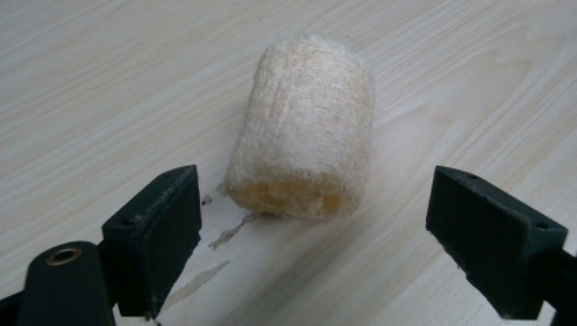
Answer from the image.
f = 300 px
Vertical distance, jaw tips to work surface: 0.05 m.
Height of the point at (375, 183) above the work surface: 0.00 m.
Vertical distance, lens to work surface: 0.16 m.
